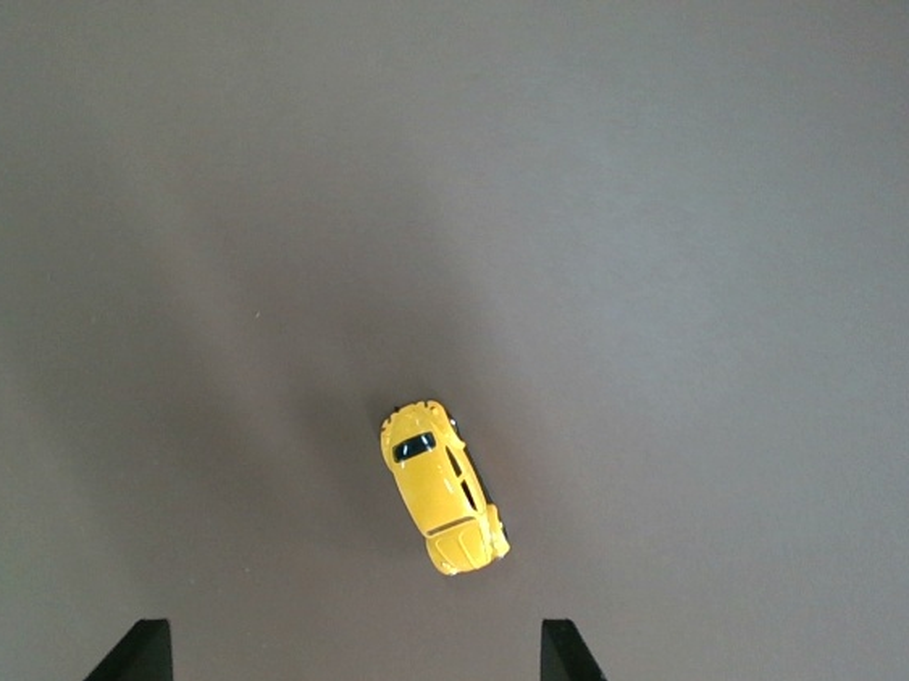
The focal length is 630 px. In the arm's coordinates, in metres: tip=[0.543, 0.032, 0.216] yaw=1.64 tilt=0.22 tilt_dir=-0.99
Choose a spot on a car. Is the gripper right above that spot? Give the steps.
Car: pixel (444, 512)
Where the gripper would land: (448, 433)
Gap right in the image ≈ 0.000 m
Gap up in the image ≈ -0.040 m
Image right, in the arm's axes = (cos(yaw), sin(yaw)) = (cos(1.64), sin(1.64)) = (-0.069, 0.998)
Image up, in the arm's axes = (-sin(yaw), cos(yaw)) = (-0.998, -0.069)
Move = gap right · image right + gap up · image up = 0.000 · (-0.069, 0.998) + (-0.040) · (-0.998, -0.069) = (0.040, 0.003) m
New position = tip + move = (0.543, 0.032) + (0.040, 0.003) = (0.583, 0.035) m
Length of the move = √(0.040² + 0.003²) = 0.040 m
Lined up (within 0.02 m)? 0.040 ≥ 0.02, so no
